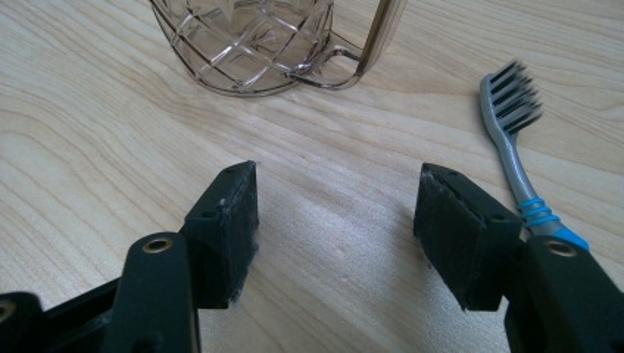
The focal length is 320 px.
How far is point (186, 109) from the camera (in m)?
0.13
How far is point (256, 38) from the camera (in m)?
0.11
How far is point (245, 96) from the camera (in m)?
0.14
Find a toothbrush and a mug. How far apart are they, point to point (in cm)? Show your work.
Toothbrush: pixel (509, 105), depth ≈ 11.7 cm
Mug: pixel (253, 47), depth ≈ 11.5 cm
Offset across the image ≈ 9.6 cm
Depth offset = 11.7 − 11.5 = 0.2 cm
Straight-line distance = √(offset across the image² + depth offset²) = √(9.6² + 0.2²) = 9.6 cm
